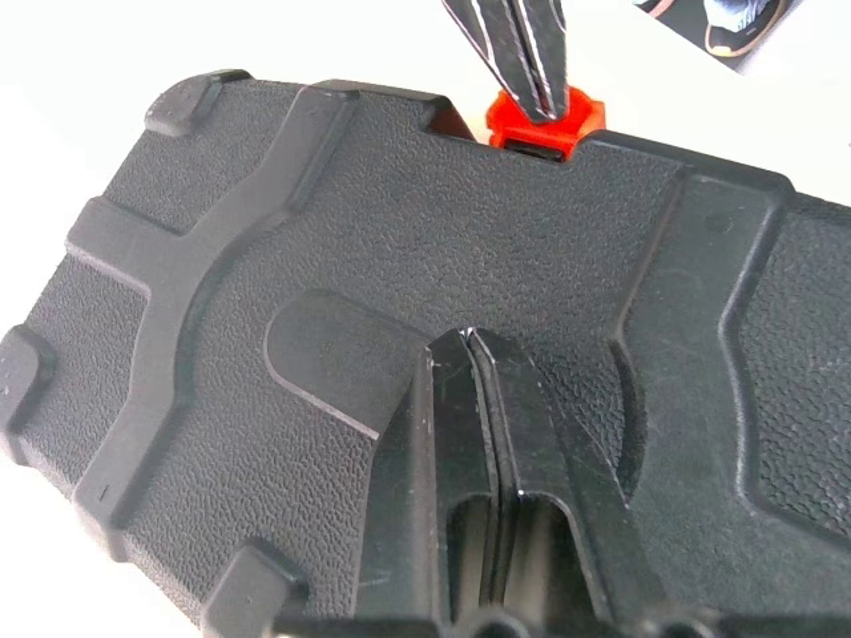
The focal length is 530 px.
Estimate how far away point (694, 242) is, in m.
0.104
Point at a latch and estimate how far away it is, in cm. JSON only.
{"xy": [539, 126], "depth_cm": 12.2}
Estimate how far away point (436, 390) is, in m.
0.080
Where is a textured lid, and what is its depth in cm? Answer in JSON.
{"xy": [267, 266], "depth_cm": 13.6}
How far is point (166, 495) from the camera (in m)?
0.127
